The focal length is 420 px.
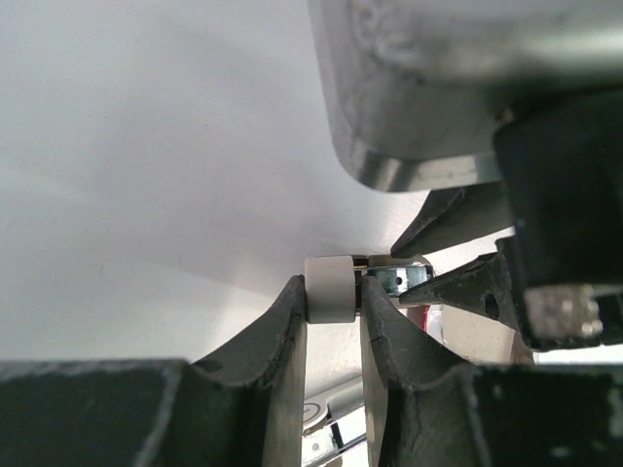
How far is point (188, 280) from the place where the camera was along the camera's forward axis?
0.185 metres

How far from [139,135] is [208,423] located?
17.7 centimetres

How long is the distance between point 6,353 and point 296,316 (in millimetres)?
126

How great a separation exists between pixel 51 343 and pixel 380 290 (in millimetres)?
130

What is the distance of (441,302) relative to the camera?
157mm

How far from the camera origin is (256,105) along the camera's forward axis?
0.203m

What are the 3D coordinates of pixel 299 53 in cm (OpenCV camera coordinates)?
(-0.6, -9.1, 21.3)

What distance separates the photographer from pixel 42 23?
0.179m

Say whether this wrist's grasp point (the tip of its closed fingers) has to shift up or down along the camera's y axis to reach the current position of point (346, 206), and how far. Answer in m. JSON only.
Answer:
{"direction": "up", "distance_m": 0.032}

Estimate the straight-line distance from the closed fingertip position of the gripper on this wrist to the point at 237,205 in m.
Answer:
0.070

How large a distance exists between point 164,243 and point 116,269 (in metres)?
0.021

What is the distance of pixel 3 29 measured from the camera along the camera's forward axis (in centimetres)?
17.5

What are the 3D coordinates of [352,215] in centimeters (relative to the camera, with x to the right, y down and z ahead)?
(2.1, -0.9, 21.2)

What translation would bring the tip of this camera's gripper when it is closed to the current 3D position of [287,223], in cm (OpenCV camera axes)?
(-1.9, -2.3, 5.2)

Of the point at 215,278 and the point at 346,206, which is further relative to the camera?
the point at 346,206

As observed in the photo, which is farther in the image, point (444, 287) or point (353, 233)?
point (353, 233)

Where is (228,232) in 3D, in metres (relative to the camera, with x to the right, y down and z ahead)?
(-0.037, -0.001, 0.192)

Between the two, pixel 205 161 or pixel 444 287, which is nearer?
pixel 444 287

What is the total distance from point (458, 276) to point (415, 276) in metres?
0.057

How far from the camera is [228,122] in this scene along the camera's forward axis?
198 millimetres

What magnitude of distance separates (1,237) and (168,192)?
6.3cm

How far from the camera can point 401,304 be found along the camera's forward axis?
0.621ft

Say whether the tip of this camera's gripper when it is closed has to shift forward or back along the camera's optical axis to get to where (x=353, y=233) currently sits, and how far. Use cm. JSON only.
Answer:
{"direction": "forward", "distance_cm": 6.1}

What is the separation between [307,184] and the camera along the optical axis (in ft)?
0.676

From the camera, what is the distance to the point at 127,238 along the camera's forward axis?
7.08 inches

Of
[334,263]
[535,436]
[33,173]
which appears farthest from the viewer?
[33,173]

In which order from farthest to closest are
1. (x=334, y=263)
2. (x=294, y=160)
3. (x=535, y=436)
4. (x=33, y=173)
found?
1. (x=294, y=160)
2. (x=33, y=173)
3. (x=334, y=263)
4. (x=535, y=436)
